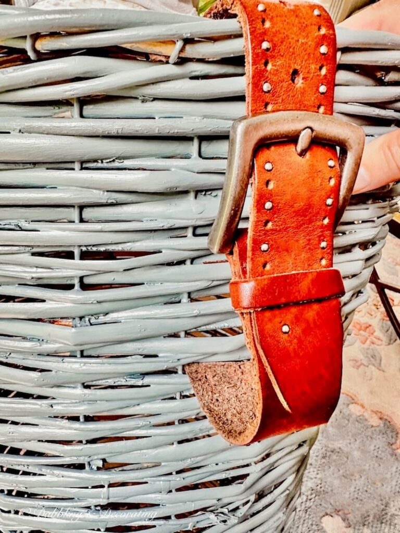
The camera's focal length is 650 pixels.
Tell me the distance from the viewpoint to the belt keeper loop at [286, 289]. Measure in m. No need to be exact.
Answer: 0.26 meters
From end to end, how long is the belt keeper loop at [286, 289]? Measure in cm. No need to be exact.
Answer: 5 centimeters
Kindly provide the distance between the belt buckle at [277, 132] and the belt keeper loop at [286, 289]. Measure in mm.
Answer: 63 millimeters
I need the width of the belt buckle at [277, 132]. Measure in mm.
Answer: 53 millimeters
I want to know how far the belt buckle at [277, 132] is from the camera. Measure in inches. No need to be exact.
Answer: 10 inches
